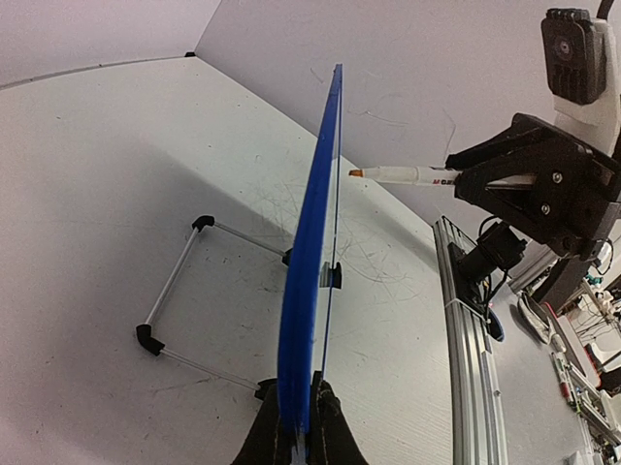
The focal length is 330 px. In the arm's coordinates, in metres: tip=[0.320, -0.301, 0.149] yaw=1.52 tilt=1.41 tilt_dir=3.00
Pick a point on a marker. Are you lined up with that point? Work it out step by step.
Marker: pixel (393, 174)
Where the gripper would land if it went straight down: (187, 462)
Offset right in the picture ≈ 0.027 m
Offset up in the picture ≈ 0.101 m
Picture right, in the arm's axes = (cos(yaw), sin(yaw)) = (cos(1.52), sin(1.52)) = (0.051, 0.999)
Picture up, in the arm's axes = (-sin(yaw), cos(yaw)) = (-0.999, 0.051)
Move = offset right * picture right + offset up * picture up = 0.027 * (0.051, 0.999) + 0.101 * (-0.999, 0.051) = (-0.100, 0.032) m
New position = tip + move = (0.320, -0.301) + (-0.100, 0.032) = (0.220, -0.269) m
Length of the move = sqrt((-0.100)^2 + 0.032^2) = 0.105 m
Lined up (within 0.02 m)? 0.105 >= 0.02, so no
